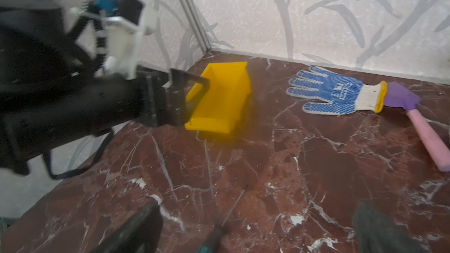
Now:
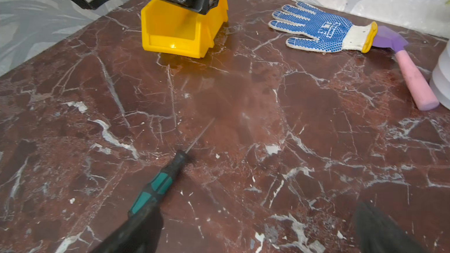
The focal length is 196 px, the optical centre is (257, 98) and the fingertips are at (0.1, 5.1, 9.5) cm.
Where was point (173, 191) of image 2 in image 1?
out of view
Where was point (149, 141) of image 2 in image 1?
[193, 214]
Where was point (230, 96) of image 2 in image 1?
[256, 166]
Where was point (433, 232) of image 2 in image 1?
out of view
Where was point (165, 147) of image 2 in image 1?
[205, 219]
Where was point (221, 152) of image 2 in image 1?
[252, 223]
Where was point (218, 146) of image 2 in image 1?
[249, 217]
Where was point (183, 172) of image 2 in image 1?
[221, 244]
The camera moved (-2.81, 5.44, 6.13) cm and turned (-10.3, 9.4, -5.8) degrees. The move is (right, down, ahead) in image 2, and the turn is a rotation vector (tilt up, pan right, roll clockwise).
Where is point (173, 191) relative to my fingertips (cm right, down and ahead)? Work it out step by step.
In image 1: out of view, so can't triangulate
Depth by eye ≈ 25.1 cm
Right of the camera ≈ -10.7 cm
Down from the camera ≈ 11.2 cm
From the fingertips = (right, down, depth) - fingertips = (-10.7, 11.2, 25.1) - (0.1, 5.1, 9.5) = (-10.8, 6.1, 15.6) cm
Between the fingers? no
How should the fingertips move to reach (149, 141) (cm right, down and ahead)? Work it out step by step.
In image 1: (193, 214)
Lens distortion: small, but non-square pixels can throw off triangulation
Depth by eye ≈ 29.4 cm
Right of the camera ≈ -16.1 cm
Down from the camera ≈ 6.1 cm
From the fingertips = (right, down, depth) - fingertips = (-16.1, 6.1, 29.4) - (0.1, 5.1, 9.5) = (-16.2, 1.0, 19.9) cm
Between the fingers? no
